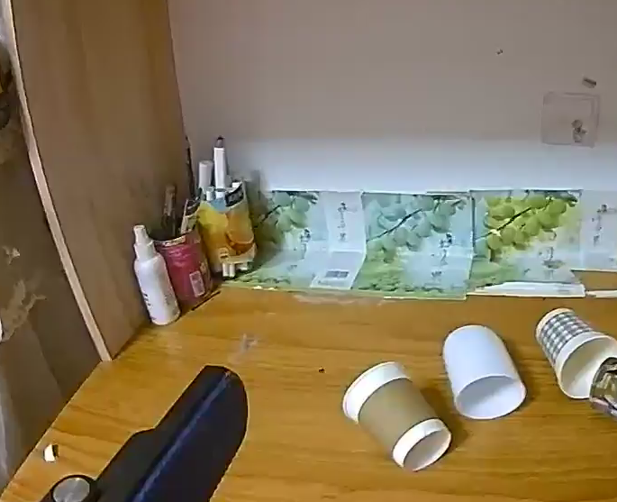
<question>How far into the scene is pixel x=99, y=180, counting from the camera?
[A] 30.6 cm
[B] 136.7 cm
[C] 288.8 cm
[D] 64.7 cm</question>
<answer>D</answer>
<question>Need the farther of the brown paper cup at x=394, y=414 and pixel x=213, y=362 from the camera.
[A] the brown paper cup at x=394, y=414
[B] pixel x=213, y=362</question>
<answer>B</answer>
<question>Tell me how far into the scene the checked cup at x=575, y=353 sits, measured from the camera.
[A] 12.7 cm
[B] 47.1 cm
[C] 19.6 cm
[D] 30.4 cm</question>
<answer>B</answer>
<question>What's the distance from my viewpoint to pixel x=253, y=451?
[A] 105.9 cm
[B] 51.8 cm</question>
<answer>B</answer>
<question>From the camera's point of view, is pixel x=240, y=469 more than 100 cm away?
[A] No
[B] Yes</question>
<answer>A</answer>
